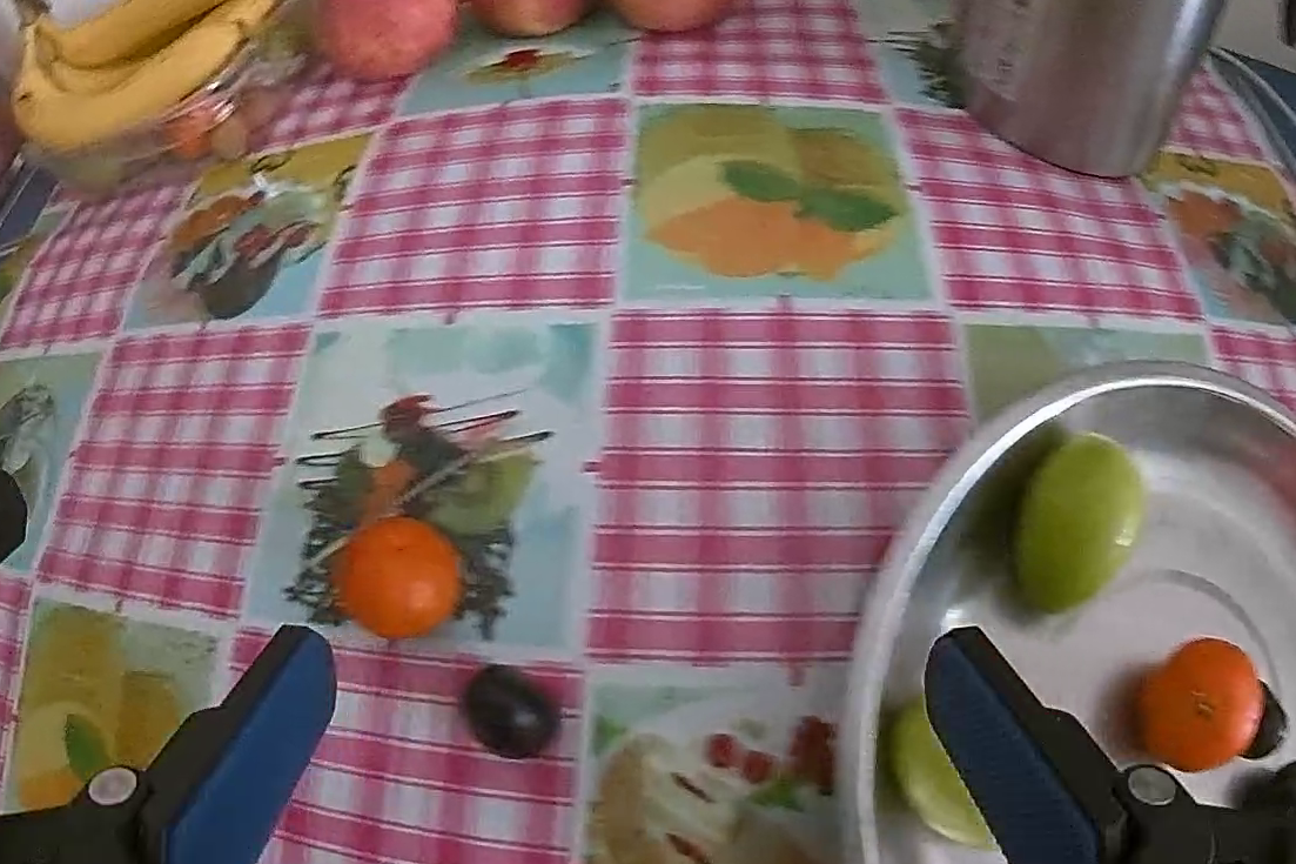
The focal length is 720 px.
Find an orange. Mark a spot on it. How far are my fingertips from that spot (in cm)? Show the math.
Where the fingertips would meet: at (631, 628), depth ≈ 12.9 cm
Orange: at (396, 578), depth ≈ 19.0 cm
Forward = object depth - fingertip depth = 19.0 - 12.9 = 6.1 cm
Right of the fingertips ≈ -6.5 cm
Down from the fingertips ≈ 0.5 cm
Straight-line distance = √(forward² + right² + down²) = √(6.1² + (-6.5)² + 0.5²) = 8.9 cm
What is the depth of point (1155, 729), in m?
0.15
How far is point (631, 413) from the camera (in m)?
0.24
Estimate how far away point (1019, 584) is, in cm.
19.4
